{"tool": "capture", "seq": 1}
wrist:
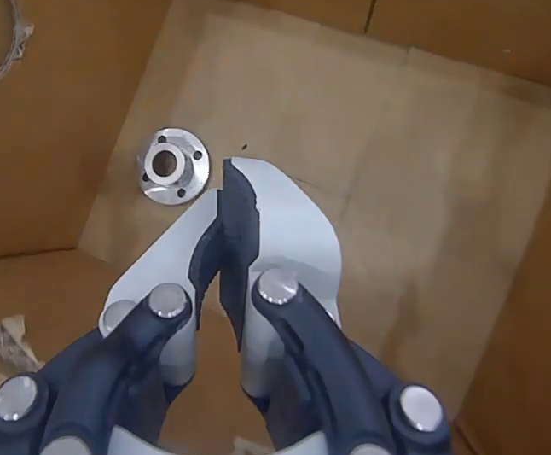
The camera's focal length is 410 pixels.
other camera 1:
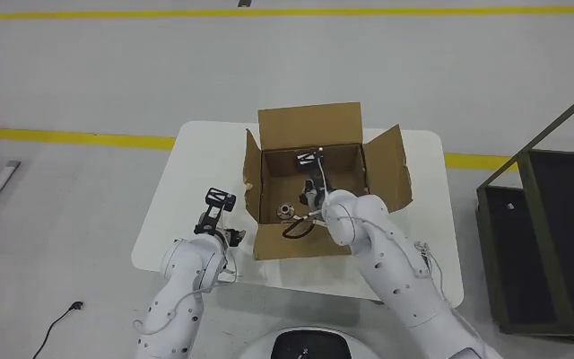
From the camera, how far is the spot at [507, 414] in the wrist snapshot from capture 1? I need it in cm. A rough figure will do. 23 centimetres
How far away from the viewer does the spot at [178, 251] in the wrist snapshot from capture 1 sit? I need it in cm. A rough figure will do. 10 centimetres
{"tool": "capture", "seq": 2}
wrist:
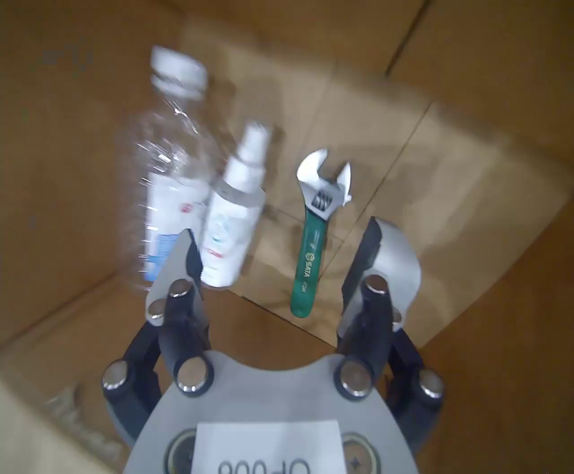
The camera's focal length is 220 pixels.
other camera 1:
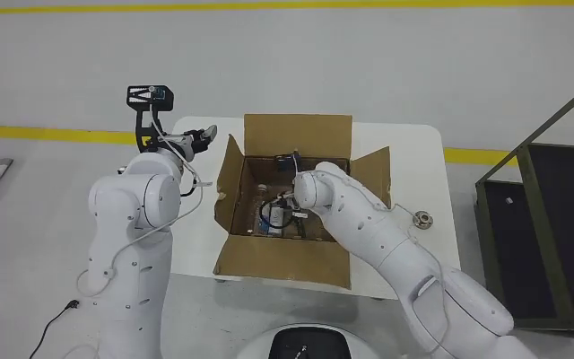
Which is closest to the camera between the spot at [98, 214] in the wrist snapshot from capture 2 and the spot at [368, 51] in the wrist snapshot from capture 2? the spot at [368, 51] in the wrist snapshot from capture 2
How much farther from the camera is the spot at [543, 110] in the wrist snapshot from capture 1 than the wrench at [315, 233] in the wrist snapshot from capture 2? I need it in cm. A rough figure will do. 12 centimetres
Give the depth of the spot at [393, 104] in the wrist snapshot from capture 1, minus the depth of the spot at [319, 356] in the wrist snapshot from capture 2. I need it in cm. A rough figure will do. 8 centimetres
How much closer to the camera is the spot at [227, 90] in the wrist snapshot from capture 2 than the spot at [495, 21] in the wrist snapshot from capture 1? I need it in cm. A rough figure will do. 7 centimetres
